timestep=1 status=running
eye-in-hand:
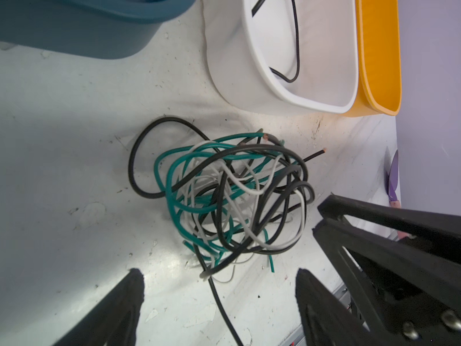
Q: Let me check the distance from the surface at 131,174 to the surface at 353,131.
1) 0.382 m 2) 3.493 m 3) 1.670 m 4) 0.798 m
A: 1)
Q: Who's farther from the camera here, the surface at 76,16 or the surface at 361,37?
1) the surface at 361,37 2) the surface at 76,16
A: 1)
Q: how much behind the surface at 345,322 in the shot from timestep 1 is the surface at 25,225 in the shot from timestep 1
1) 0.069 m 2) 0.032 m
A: 2)
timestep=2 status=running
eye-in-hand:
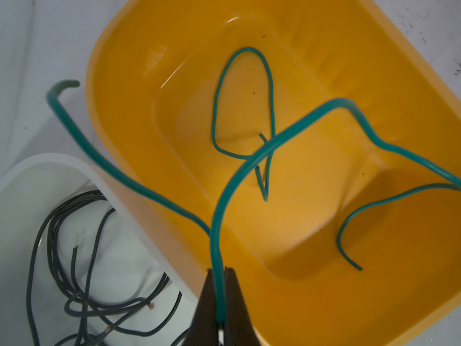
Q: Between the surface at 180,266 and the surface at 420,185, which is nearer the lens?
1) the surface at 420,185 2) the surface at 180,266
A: 2)
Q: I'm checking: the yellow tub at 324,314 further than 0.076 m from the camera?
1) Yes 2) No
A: 1)
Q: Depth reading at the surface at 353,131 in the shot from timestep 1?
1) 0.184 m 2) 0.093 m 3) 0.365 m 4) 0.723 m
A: 3)
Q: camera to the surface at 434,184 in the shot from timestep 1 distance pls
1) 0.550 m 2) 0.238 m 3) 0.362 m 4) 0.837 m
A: 1)
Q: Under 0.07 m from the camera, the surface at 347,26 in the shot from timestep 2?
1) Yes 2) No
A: 2)
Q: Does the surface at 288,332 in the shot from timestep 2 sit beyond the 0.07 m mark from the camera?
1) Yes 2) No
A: 1)
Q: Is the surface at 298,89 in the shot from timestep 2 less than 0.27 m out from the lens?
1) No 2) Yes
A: 2)
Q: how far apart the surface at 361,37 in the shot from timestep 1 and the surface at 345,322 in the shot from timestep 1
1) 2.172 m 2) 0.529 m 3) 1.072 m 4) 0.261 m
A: 4)
